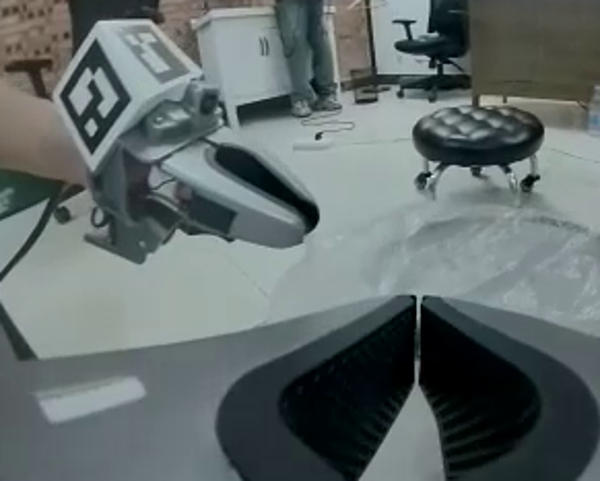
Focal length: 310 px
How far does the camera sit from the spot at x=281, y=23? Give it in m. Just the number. 1.858
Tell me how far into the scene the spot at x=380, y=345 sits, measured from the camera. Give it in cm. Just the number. 9.7
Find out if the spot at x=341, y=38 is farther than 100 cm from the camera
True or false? True
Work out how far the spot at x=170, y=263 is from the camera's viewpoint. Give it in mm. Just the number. 879
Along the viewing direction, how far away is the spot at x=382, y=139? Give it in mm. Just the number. 1373
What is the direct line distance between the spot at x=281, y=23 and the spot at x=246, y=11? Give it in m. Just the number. 0.254
